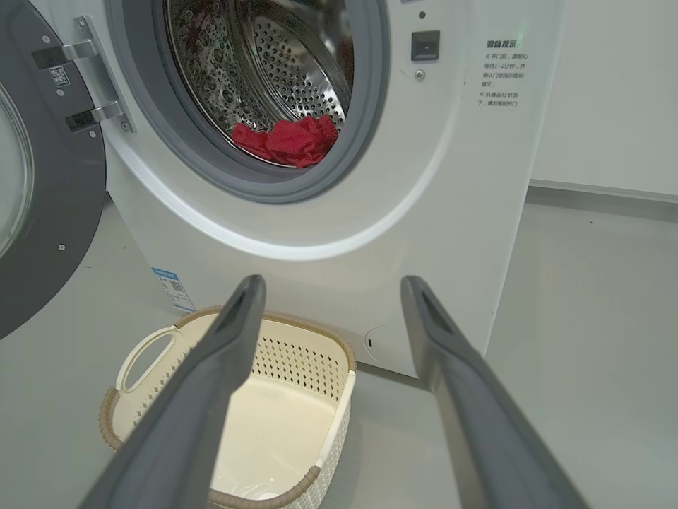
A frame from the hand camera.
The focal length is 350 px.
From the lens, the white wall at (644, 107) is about 70.2 cm away.
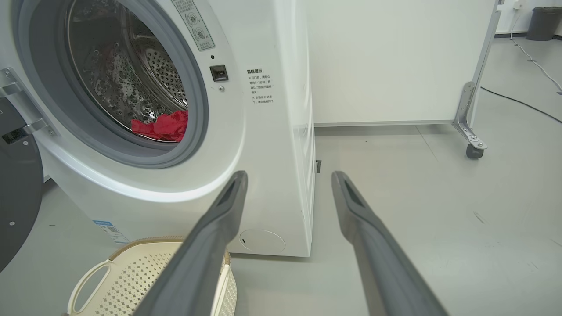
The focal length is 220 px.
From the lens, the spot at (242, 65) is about 26.4 cm away.
